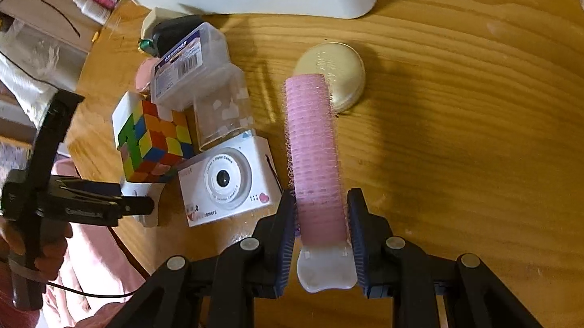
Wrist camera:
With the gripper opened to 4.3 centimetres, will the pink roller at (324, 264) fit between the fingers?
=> yes
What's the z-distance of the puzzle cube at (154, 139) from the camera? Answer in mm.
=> I'd estimate 167 millimetres.
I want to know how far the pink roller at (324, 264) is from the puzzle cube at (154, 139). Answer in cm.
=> It comes to 16.2 centimetres.
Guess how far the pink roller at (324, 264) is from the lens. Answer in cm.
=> Looks like 9.5 centimetres.
